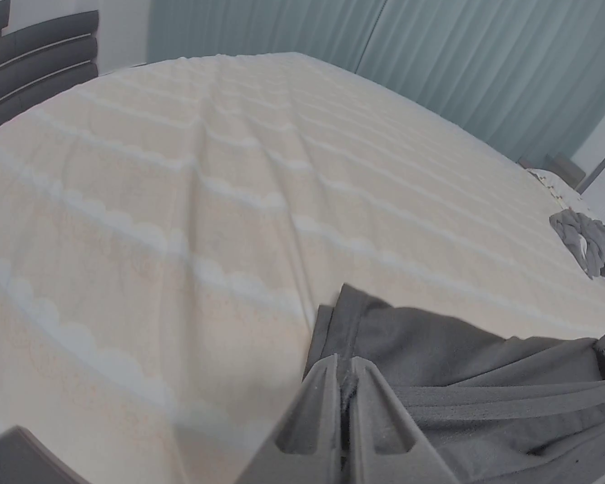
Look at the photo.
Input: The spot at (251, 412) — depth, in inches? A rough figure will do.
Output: The spot at (251, 412) sits about 4 in away.
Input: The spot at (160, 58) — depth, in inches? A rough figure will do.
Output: The spot at (160, 58) sits about 57 in away.
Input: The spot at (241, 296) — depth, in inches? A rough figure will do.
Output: The spot at (241, 296) sits about 5 in away.
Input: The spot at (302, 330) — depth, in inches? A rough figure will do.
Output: The spot at (302, 330) sits about 5 in away.
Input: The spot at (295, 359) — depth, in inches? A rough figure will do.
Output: The spot at (295, 359) sits about 5 in away.
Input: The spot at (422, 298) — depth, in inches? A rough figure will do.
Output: The spot at (422, 298) sits about 7 in away.
